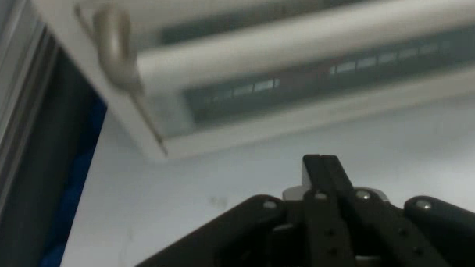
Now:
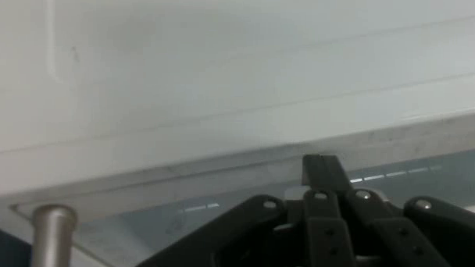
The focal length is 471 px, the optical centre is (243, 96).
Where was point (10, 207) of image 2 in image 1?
[75, 10]
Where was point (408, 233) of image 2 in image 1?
on the gripper
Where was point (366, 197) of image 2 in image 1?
on the gripper
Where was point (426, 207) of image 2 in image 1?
on the gripper
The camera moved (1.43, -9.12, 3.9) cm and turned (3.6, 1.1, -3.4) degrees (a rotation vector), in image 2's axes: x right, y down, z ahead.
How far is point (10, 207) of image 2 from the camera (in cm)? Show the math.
In image 1: (75, 10)
Lens distortion: small
With the camera's turn undone = (75, 10) rotated by (-3.6, -1.1, 3.4) degrees = (71, 30)
Disparity in y = 30 - 207 = -177 px
Pixels from centre = 30 - 96 = -66 px
Depth = (focal length × move down - pixels from centre × move ahead) / disparity = (471 × (-9.12) - (-66) × 3.9) / (-177) = (-4295.52 - (-257.4)) / (-177) = -4038.12 / (-177) = 22.8 cm
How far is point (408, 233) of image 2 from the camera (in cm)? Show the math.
In image 1: it moves with the camera, so can't triangulate
Depth ≈ 11.2 cm
